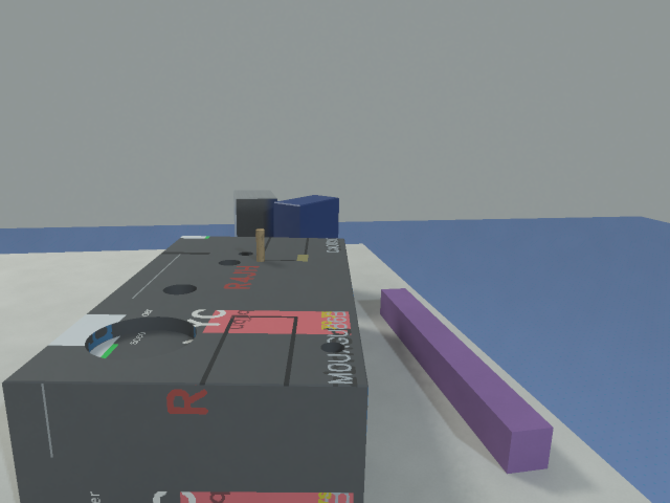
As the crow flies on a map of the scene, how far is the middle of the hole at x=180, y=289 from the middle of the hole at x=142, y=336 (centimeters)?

5.4

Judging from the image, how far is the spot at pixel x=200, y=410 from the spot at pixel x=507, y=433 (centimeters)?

12.7

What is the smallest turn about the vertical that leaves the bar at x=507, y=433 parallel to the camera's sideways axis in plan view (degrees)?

78

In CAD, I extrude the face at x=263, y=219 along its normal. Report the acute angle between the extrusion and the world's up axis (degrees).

90

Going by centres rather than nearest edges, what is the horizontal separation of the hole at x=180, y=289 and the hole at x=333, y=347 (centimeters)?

9.4

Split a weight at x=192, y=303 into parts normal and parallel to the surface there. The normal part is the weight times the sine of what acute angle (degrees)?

90

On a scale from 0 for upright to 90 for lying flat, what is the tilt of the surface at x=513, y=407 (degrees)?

90

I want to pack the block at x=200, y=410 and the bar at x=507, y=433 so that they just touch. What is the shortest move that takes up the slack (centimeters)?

3.2

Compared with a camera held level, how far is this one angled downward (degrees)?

14

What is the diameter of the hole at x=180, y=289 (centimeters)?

1.5

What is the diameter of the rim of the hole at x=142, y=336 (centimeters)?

3.9

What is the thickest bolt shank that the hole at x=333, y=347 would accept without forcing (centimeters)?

0.9

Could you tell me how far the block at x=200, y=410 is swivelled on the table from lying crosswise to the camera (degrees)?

89

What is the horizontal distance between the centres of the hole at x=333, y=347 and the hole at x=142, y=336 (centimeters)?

7.0

